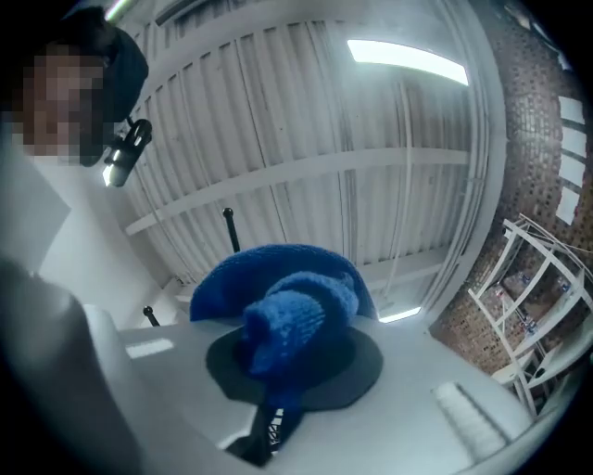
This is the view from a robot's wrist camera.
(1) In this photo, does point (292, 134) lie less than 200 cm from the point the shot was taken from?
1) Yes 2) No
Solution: 1) Yes
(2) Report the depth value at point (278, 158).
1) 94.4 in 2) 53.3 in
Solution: 2) 53.3 in
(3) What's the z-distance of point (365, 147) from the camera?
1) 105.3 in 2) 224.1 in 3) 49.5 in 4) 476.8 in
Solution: 3) 49.5 in
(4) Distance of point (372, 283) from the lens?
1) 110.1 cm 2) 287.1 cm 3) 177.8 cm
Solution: 3) 177.8 cm
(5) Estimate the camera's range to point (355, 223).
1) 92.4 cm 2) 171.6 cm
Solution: 2) 171.6 cm
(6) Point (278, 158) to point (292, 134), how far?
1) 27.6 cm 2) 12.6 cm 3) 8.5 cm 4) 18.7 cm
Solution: 1) 27.6 cm
